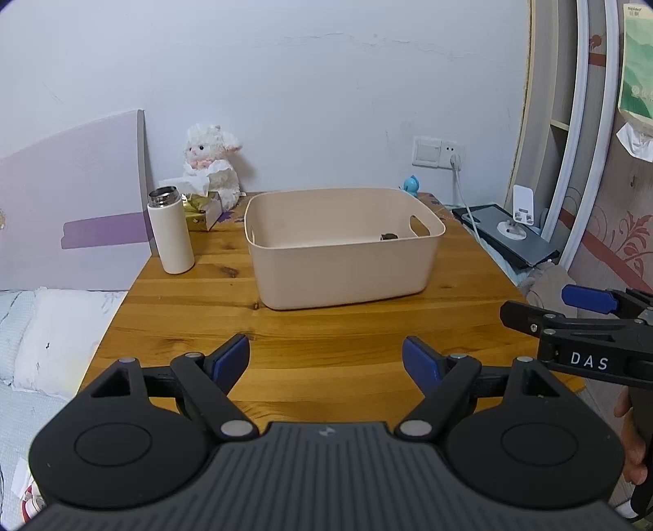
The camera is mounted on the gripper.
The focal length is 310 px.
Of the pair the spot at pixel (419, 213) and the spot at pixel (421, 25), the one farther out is the spot at pixel (421, 25).
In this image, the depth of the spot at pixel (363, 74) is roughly 27.1 inches.
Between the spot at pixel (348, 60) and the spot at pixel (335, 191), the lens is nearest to the spot at pixel (335, 191).
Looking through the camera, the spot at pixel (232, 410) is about 2.6 inches away.
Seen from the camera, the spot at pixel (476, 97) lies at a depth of 28.9 inches.
